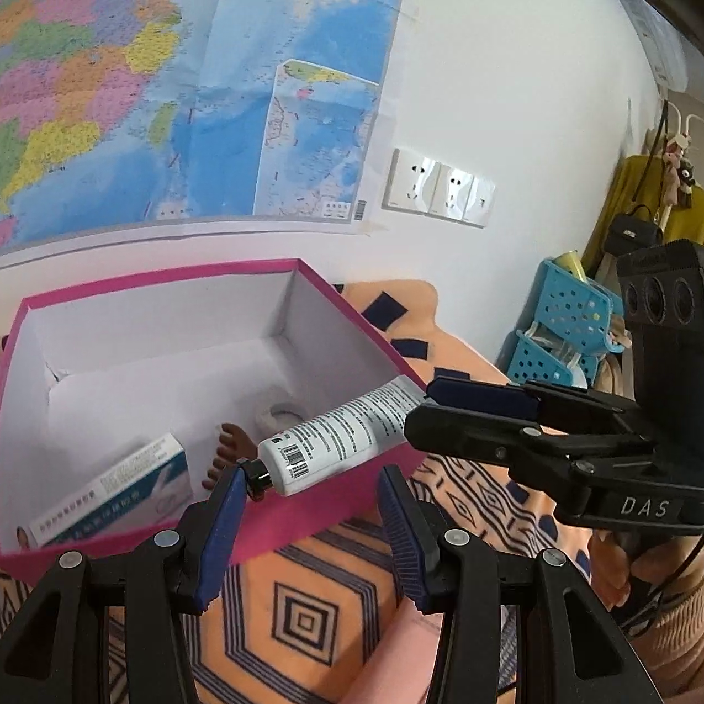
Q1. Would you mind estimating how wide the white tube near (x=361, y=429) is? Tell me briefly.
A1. That'd be about 25mm.

